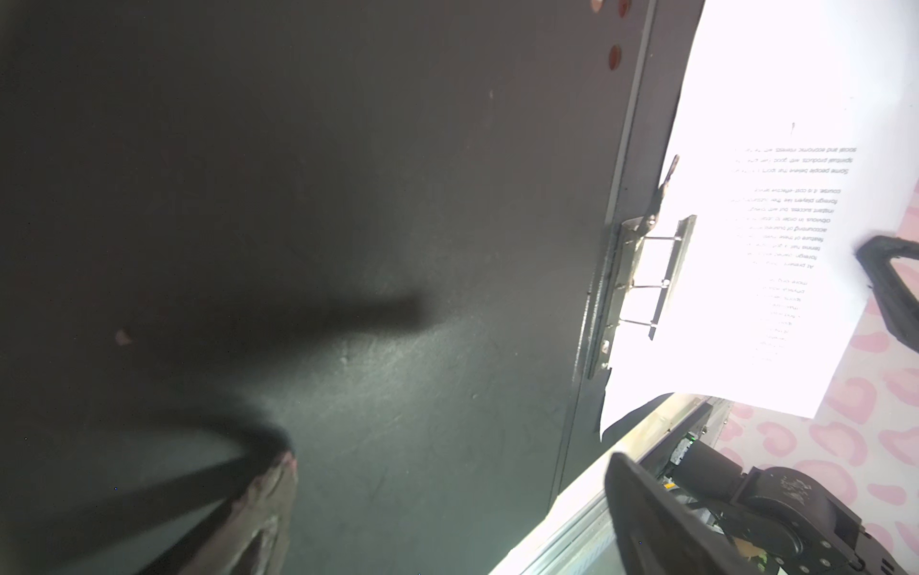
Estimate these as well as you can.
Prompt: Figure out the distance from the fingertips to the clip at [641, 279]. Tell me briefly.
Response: The gap is 17.5 cm.

